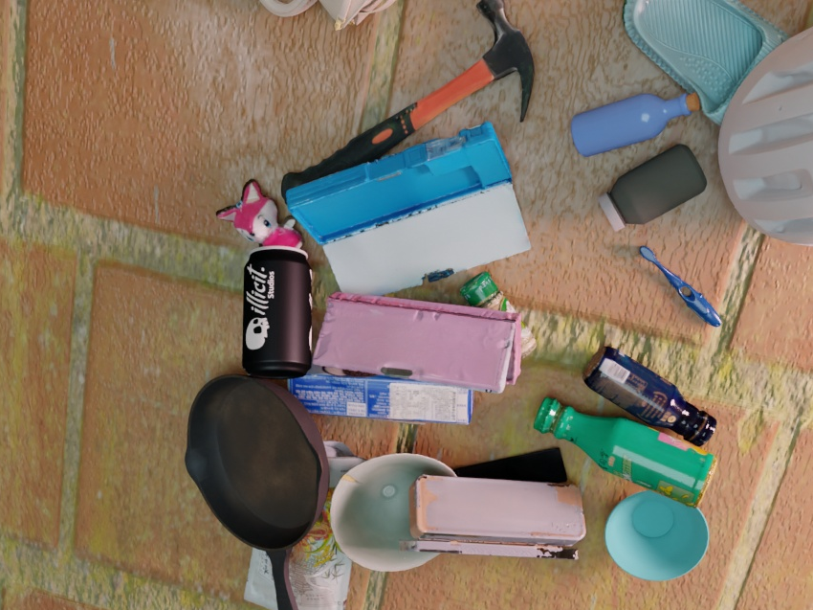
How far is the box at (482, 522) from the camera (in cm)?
106.8
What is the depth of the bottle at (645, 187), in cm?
95.9
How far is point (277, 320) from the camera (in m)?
0.994
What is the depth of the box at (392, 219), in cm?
101.8
